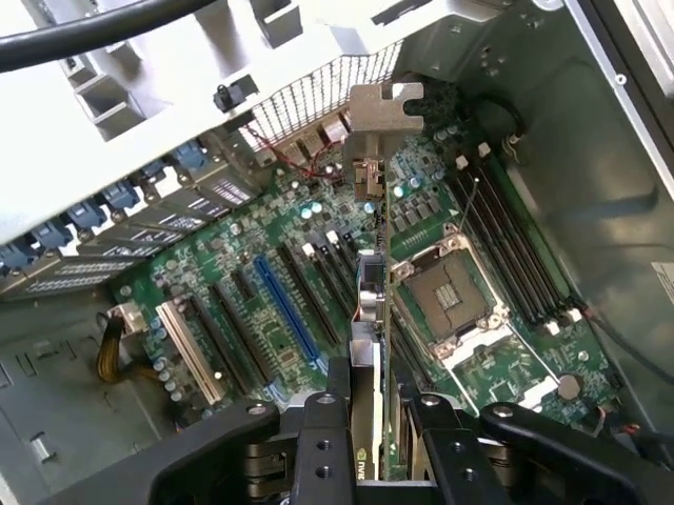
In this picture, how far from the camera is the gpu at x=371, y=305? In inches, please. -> Relative to the camera, the gpu at x=371, y=305 sits at a depth of 6.0 inches.
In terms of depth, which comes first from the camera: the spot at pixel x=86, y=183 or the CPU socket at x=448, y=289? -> Of the two, the spot at pixel x=86, y=183 and the CPU socket at x=448, y=289, the one nearest the camera is the spot at pixel x=86, y=183.
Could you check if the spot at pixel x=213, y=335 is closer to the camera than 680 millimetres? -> yes
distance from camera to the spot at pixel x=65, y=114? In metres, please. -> The spot at pixel x=65, y=114 appears at a camera distance of 0.341 metres.
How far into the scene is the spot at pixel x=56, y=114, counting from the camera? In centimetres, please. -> In this image, the depth of the spot at pixel x=56, y=114 is roughly 34.1 centimetres.
